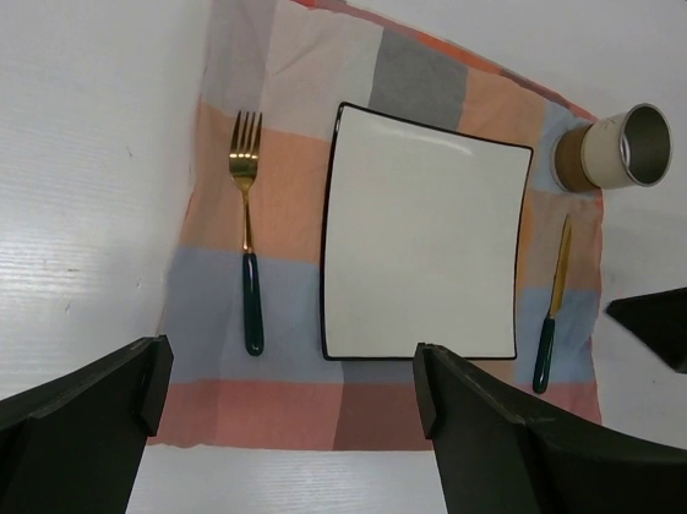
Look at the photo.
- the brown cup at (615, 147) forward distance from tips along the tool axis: 30.9 centimetres.
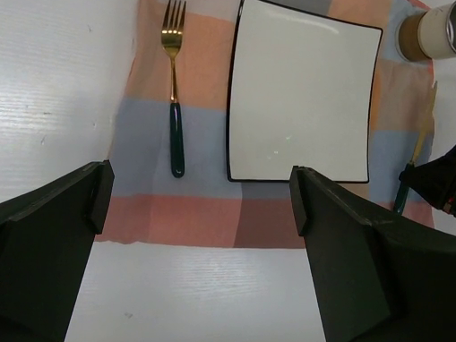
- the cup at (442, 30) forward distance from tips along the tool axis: 30.4 centimetres.
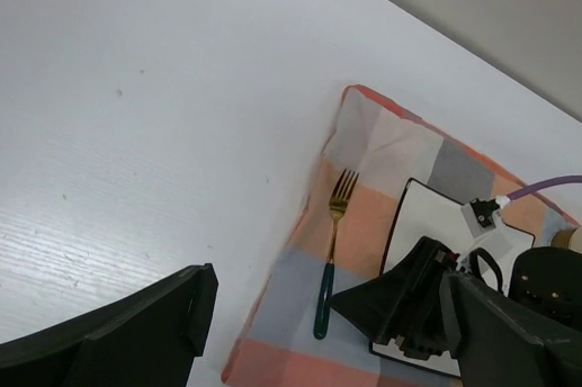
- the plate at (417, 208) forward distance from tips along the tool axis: 27.8 centimetres.
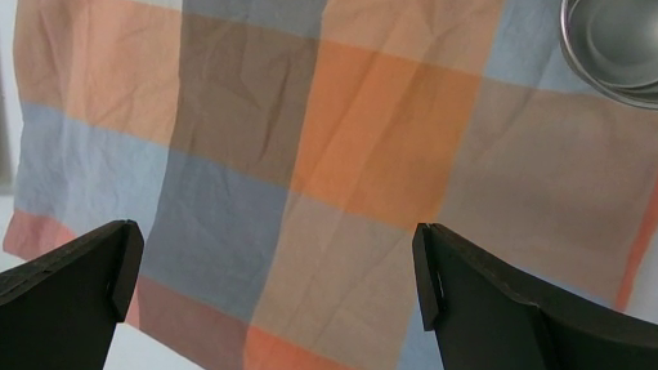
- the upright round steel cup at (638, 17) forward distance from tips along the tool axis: 14.6 centimetres.
